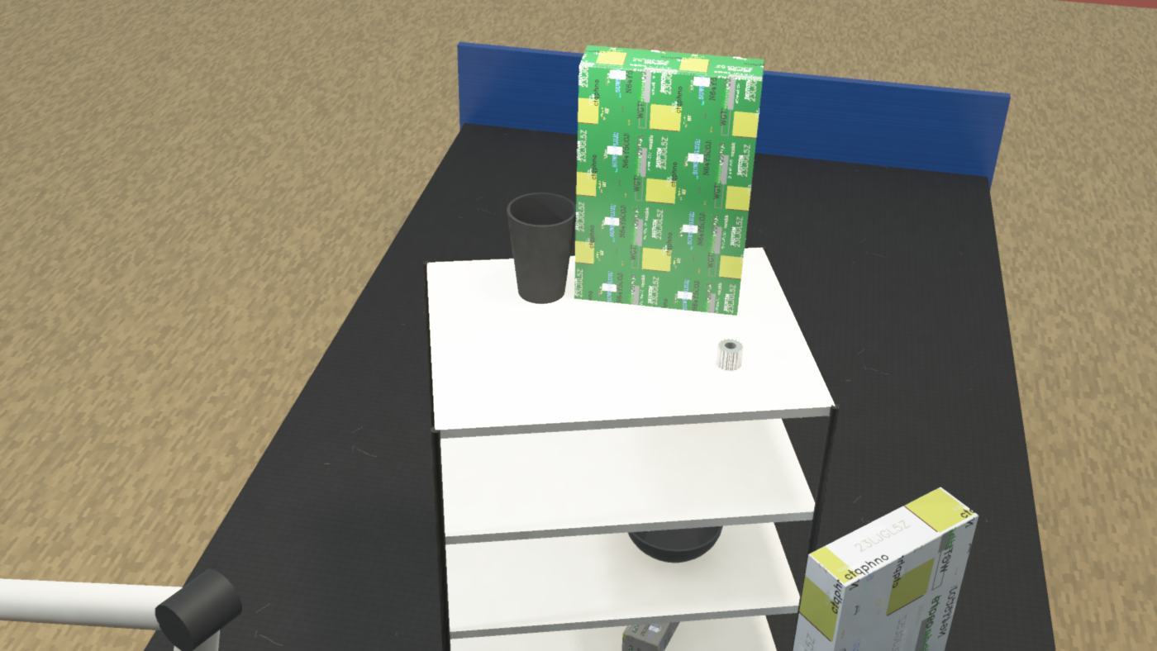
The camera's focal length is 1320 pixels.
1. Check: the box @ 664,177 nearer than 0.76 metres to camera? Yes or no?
No.
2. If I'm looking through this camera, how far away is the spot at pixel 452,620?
~1.46 metres.
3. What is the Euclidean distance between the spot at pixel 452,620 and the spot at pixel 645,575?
~0.23 metres.
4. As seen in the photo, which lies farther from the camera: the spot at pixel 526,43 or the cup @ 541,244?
The spot at pixel 526,43.
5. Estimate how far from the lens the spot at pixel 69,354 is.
~3.25 metres.
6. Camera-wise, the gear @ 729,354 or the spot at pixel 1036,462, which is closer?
The gear @ 729,354.
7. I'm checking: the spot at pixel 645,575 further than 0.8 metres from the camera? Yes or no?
Yes.
